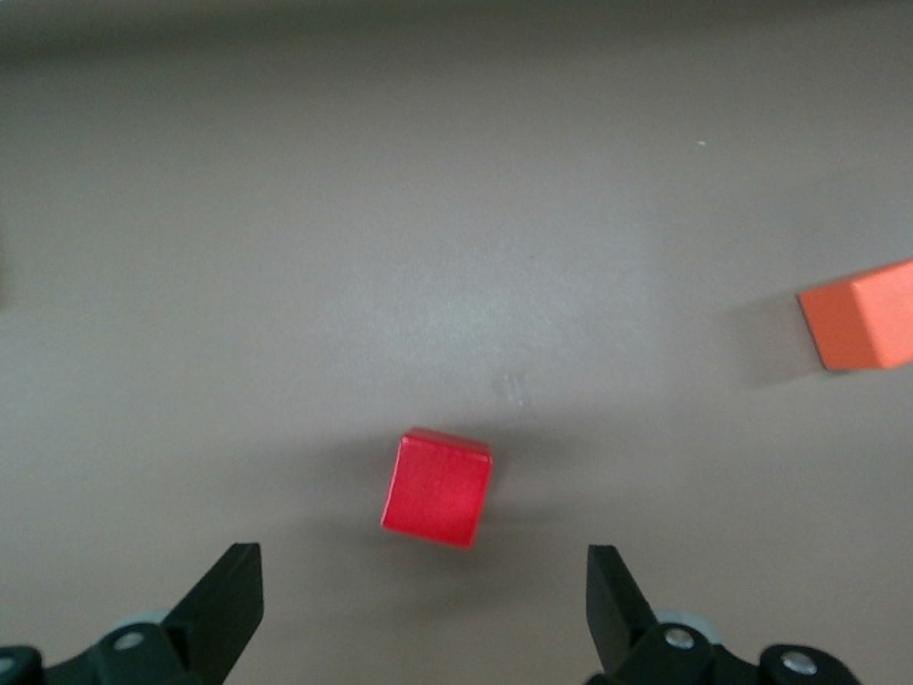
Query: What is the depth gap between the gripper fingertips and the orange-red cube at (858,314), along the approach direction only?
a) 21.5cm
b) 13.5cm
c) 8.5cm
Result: b
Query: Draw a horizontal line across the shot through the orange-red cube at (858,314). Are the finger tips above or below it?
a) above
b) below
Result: b
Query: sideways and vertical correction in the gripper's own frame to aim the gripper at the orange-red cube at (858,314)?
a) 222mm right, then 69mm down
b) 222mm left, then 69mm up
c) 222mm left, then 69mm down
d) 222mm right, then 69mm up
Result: d
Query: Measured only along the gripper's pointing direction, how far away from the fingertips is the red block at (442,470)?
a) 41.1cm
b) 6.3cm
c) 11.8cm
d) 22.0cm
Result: c
